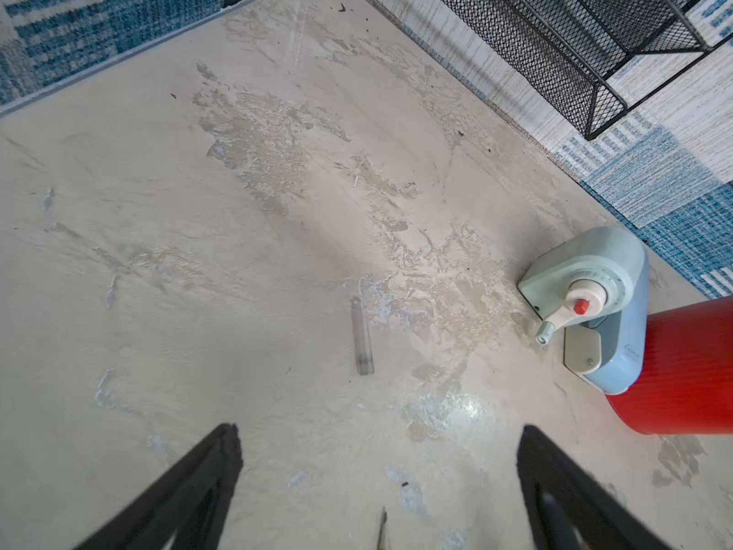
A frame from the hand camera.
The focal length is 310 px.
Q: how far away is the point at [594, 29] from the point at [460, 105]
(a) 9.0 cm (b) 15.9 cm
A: b
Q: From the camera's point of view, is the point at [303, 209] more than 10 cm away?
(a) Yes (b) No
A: a
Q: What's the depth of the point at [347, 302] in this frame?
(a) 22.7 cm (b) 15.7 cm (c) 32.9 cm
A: a
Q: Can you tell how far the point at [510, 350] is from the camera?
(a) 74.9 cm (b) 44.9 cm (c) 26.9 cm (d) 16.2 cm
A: c
